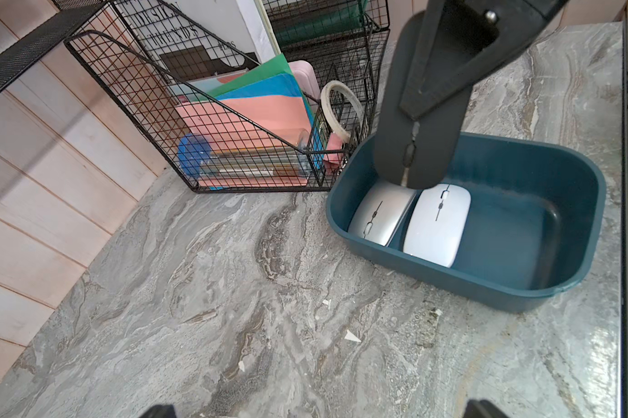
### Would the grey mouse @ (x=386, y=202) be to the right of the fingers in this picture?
Yes

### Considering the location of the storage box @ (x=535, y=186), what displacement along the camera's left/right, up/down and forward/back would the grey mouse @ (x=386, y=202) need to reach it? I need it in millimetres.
right: 157, then up: 12, then back: 34

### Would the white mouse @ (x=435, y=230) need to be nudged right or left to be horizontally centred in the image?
left

